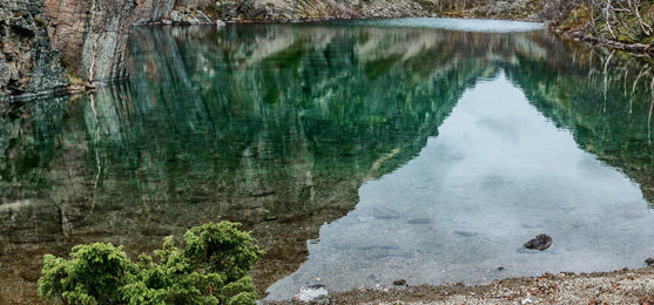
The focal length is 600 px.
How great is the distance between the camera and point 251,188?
20.0 m

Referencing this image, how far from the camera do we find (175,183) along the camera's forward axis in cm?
2041

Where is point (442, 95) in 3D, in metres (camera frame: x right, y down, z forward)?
(8.20, -4.04, 41.69)

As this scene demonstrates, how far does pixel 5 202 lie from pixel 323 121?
52.9 ft

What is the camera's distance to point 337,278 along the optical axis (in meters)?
13.7

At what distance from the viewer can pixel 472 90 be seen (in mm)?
44448

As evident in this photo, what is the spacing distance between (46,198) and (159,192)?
328 cm

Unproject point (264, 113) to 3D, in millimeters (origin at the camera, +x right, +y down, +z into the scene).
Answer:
(-3338, -2201, 33337)

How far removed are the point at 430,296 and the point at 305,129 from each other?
1744 cm

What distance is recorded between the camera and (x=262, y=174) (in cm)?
2161

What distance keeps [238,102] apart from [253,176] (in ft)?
52.5

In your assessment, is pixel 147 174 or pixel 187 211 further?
pixel 147 174

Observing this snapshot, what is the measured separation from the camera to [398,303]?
12144 mm

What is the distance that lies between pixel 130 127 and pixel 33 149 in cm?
495

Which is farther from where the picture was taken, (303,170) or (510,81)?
(510,81)

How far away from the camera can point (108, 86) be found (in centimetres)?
4304

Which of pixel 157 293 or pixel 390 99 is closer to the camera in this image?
pixel 157 293

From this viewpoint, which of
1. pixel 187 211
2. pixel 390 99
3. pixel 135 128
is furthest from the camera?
pixel 390 99

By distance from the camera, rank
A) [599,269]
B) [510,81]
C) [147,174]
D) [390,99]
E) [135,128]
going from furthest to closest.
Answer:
[510,81] > [390,99] > [135,128] > [147,174] > [599,269]

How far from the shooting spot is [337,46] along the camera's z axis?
76401mm

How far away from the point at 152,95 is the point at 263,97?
7127mm

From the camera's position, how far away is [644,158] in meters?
22.9

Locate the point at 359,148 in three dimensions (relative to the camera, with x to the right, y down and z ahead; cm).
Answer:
(148, -20, 2567)
